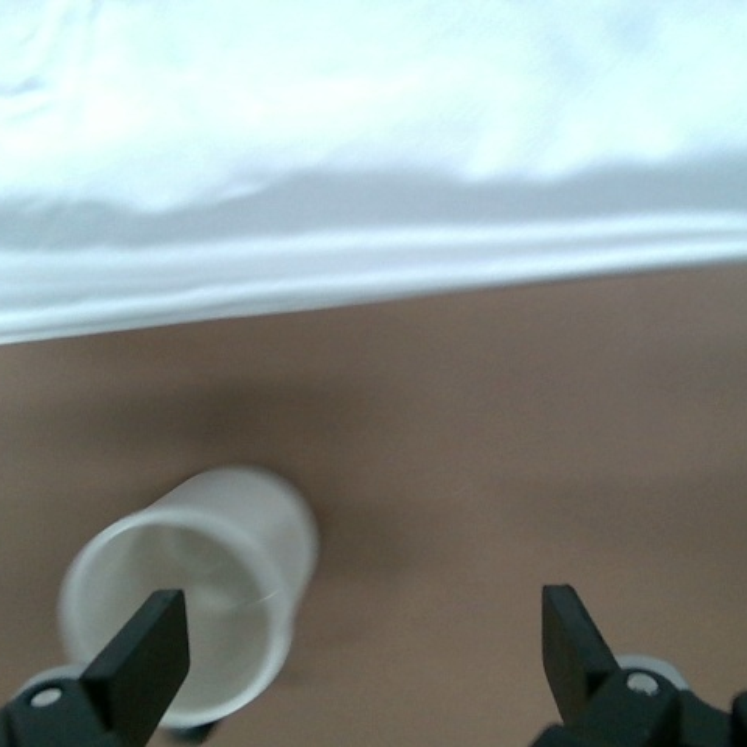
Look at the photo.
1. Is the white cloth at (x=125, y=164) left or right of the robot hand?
The answer is left.
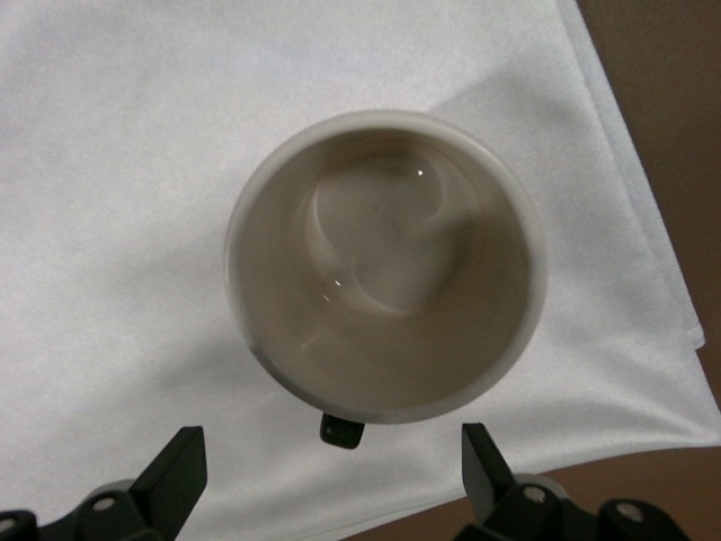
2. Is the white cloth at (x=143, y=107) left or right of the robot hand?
The answer is left.
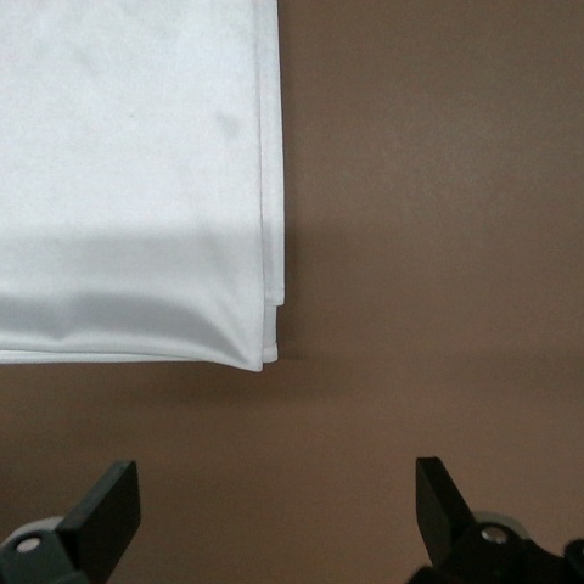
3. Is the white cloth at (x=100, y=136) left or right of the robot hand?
The answer is left.
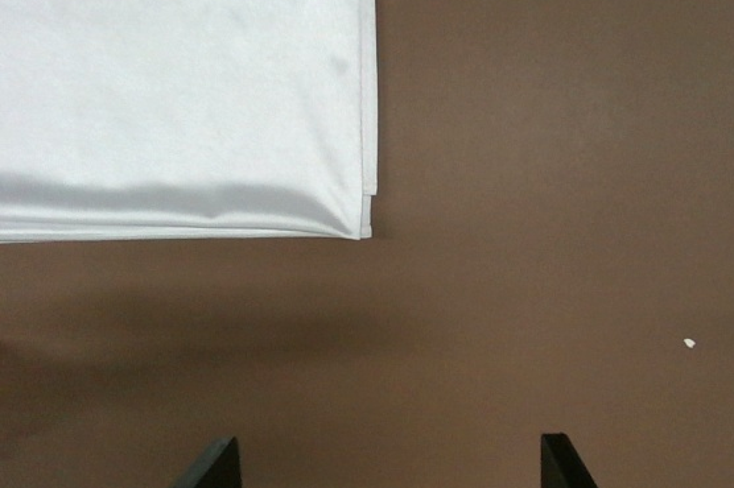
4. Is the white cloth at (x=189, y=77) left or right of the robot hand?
The answer is left.
